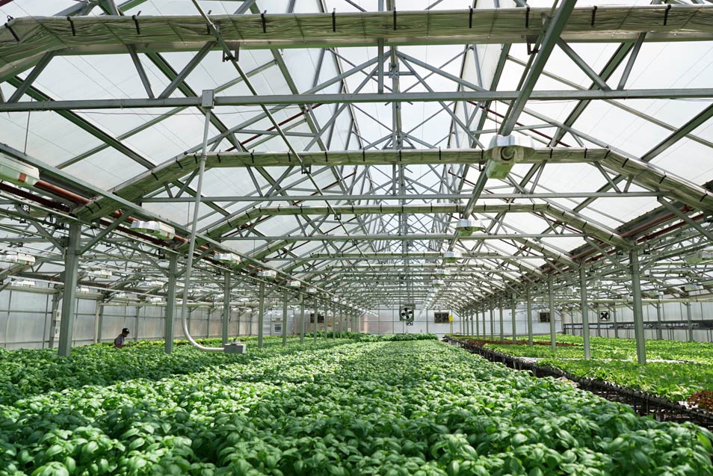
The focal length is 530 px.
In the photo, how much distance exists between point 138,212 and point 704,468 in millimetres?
13229

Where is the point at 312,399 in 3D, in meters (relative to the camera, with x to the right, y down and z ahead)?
(-0.54, 1.98, 6.63)

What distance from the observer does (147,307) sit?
40.1 meters

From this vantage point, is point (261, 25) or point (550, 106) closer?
point (261, 25)

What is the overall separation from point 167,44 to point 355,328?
52.6 meters

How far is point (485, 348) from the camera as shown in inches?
1081

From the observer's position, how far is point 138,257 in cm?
2120

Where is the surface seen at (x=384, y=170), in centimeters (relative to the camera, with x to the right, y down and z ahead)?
(92, -219, 1702)

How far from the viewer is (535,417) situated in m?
4.94

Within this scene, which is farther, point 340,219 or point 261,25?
point 340,219

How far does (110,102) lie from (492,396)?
625cm

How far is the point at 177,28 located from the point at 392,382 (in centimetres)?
614

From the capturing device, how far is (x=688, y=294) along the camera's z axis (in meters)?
35.3

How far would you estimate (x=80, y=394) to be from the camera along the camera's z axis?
6686mm

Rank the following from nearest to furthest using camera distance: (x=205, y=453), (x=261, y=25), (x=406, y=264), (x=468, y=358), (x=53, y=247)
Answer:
1. (x=205, y=453)
2. (x=261, y=25)
3. (x=468, y=358)
4. (x=53, y=247)
5. (x=406, y=264)

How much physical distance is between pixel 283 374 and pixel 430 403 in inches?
177

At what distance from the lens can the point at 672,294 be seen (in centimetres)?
3731

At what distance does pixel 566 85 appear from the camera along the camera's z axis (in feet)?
29.9

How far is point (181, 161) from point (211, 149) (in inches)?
25.8

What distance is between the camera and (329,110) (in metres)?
12.1

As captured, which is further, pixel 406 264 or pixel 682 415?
pixel 406 264

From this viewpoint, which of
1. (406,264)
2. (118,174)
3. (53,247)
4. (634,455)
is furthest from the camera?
(406,264)

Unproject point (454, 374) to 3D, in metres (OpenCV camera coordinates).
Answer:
(1.77, 2.43, 9.50)
